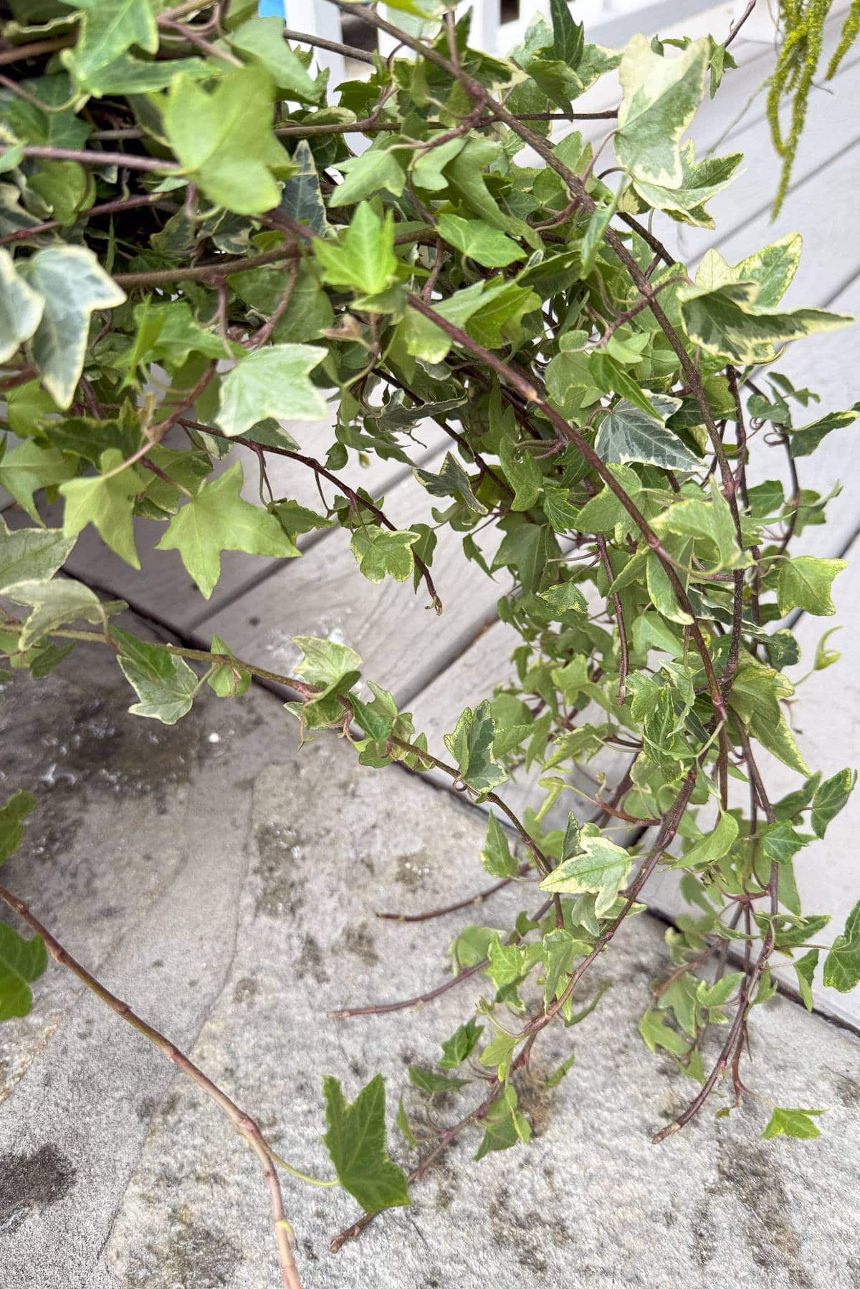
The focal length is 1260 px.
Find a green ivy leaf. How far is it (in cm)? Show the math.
Pixel: (228, 138)
Edge pixels: (185, 76), (262, 212)
Apparent span = √((262 − 185)² + (212 − 76)²) = 156 px
Actual span ≈ 4.5 cm
Depth = focal length × actual span ÷ apparent span = 1260 × 4.5 ÷ 156 = 36.3 cm
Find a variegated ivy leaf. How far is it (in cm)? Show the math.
Pixel: (66, 314)
Edge pixels: (57, 405), (74, 246)
Apparent span = √((74 − 57)² + (405 − 246)²) = 160 px
Actual span ≈ 4.9 cm
Depth = focal length × actual span ÷ apparent span = 1260 × 4.9 ÷ 160 = 38.6 cm
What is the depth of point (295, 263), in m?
0.415
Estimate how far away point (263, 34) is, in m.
0.403
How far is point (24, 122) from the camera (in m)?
0.391
